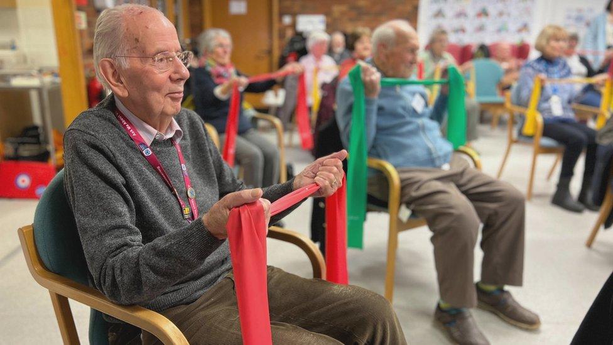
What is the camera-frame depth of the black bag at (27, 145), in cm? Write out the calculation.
Edges: (5, 151), (49, 151)
Physical span across the line of sight ≈ 37.1 cm
Apparent span = 49 − 5 = 44 px
Focal length ≈ 460 px
Distance from the camera = focal length × physical span / apparent span = 460 × 37.1 / 44 = 387.9 cm
